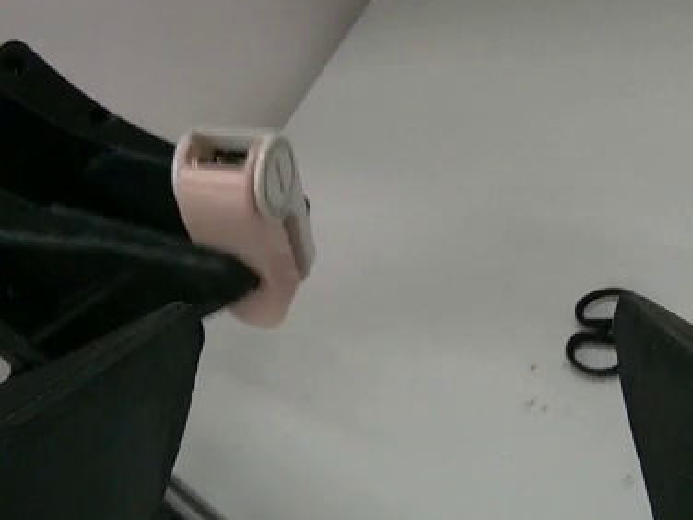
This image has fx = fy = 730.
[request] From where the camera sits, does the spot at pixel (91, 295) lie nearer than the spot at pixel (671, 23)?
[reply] Yes.
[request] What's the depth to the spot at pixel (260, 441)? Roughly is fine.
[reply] About 66 centimetres from the camera.
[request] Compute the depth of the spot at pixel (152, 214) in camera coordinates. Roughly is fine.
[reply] It's about 24 centimetres away.
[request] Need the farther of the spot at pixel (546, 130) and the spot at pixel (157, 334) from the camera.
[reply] That's the spot at pixel (546, 130).
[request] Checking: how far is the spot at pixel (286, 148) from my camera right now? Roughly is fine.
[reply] I'd say 21 centimetres.
